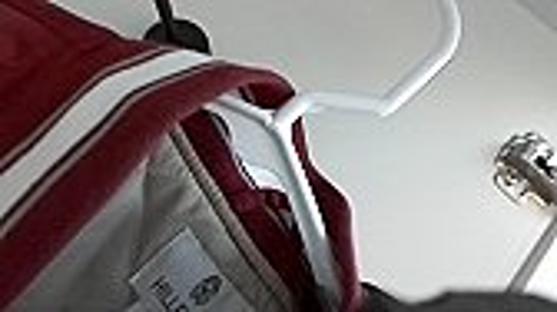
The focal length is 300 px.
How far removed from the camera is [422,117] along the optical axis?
0.232 metres

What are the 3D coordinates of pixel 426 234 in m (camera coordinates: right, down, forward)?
(0.111, 0.051, 0.217)

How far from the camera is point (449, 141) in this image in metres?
0.232

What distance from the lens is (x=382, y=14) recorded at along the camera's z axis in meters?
0.243

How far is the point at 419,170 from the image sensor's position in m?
0.218

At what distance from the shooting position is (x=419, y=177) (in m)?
0.217

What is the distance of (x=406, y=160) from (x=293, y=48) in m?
0.122

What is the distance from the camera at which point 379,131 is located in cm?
22.5

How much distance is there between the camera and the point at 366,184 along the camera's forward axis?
212 millimetres

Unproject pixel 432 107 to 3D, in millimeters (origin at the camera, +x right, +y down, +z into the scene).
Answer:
(127, -45, 238)

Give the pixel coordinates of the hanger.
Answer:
[336,104]

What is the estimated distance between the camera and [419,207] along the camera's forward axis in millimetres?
214
